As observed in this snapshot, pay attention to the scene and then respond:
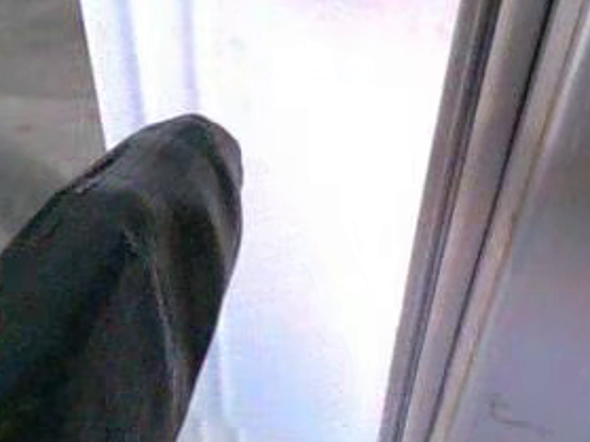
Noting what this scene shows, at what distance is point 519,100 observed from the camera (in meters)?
0.080

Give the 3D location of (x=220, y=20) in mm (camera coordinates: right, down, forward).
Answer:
(-14, -37, 160)

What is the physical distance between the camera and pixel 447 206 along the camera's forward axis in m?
0.095

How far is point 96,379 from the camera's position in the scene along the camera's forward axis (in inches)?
2.74

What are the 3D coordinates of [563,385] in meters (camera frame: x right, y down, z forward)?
(0.035, 0.022, 0.111)

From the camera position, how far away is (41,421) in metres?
0.064

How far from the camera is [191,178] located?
8.8 cm

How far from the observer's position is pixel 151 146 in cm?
9.0

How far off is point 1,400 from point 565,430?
86 millimetres

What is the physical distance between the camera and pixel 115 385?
72mm

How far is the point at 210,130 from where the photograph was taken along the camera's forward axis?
0.099 meters

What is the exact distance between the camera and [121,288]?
7.2 cm

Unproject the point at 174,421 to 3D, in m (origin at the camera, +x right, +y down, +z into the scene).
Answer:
(-0.011, 0.019, 0.086)
